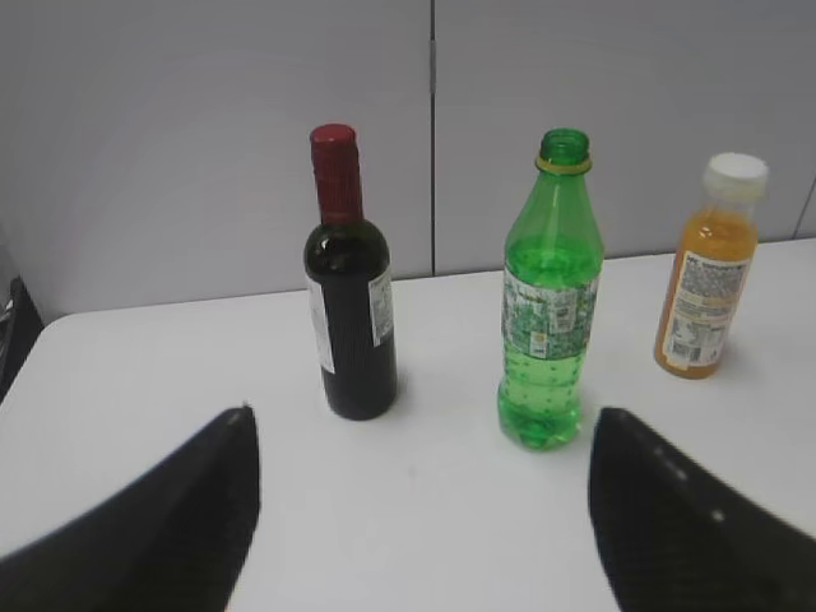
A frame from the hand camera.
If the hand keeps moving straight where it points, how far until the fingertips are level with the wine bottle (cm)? about 28.5 cm
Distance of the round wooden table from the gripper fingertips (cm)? no round wooden table in this image
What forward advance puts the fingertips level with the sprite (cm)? about 23.7 cm
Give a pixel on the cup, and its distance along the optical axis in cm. not found
